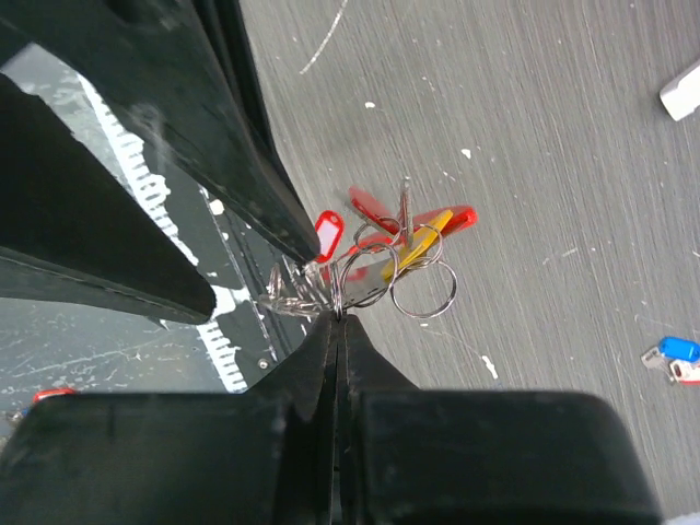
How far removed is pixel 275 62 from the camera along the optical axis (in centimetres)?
40.5

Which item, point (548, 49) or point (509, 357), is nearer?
point (548, 49)

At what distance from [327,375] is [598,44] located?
0.46 meters

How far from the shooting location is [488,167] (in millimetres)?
429

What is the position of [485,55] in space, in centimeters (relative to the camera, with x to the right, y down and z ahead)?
(13.4, -20.1, 40.4)

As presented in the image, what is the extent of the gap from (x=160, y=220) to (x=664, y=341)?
1.835ft

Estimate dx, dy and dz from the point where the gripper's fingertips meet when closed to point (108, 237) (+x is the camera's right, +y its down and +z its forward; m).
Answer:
(-0.051, -0.025, -0.052)

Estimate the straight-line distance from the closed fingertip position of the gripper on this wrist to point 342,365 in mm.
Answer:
56

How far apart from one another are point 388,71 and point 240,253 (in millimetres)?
232

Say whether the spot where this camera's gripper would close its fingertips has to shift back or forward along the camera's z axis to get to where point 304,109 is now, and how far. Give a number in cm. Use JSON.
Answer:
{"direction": "forward", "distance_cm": 26.6}

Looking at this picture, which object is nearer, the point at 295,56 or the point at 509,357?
the point at 295,56

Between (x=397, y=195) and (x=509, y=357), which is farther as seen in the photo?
(x=509, y=357)

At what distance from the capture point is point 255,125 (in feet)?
0.36

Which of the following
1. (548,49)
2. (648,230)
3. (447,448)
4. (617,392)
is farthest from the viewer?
(617,392)

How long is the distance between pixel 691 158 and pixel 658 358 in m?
0.22

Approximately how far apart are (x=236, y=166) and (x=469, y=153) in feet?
1.27

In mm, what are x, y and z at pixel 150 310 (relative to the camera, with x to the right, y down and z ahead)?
(-47, 10, 103)

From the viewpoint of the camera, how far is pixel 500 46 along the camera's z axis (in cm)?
40.2

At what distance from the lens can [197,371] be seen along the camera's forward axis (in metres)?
0.48

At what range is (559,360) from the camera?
0.48 m

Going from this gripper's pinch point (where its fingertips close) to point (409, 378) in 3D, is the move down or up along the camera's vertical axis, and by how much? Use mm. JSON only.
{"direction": "down", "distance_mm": 108}

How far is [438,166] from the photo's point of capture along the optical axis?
428 mm

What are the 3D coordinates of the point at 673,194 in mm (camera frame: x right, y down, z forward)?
(337, -75, 435)

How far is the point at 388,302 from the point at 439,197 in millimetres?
122

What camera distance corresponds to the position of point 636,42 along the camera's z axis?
1.315 feet

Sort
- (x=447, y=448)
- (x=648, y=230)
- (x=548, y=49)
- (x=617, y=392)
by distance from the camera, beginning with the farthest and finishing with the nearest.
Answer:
(x=617, y=392), (x=648, y=230), (x=548, y=49), (x=447, y=448)

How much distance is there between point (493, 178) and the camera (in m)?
0.43
